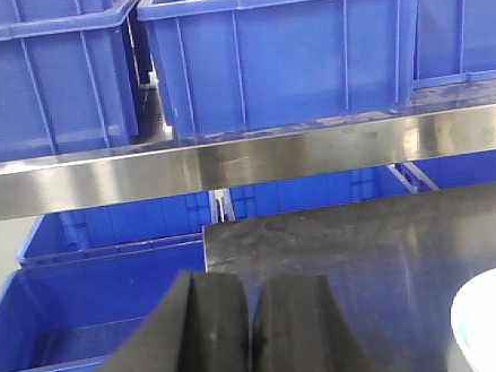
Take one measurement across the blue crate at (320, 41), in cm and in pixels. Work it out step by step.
Real span ≈ 31.9 cm
Edge pixels: (153, 61), (415, 31)
Apparent span = √((415 − 153)² + (61 − 31)²) = 264 px
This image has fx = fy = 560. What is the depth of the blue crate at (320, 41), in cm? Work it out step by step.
Distance = focal length × real span ÷ apparent span = 560 × 31.9 ÷ 264 = 67.7 cm
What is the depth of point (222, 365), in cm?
9.0
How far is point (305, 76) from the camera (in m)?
0.691
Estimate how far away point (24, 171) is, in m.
0.639
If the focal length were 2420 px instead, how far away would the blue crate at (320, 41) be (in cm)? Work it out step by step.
Distance = focal length × real span ÷ apparent span = 2420 × 31.9 ÷ 264 = 292.4 cm
